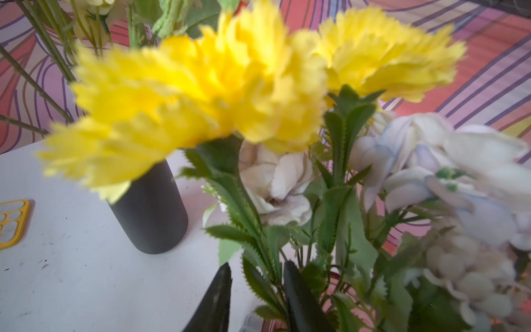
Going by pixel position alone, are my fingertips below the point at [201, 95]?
yes
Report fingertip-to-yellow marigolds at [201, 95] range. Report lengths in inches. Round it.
3 in
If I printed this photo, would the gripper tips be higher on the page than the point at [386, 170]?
no
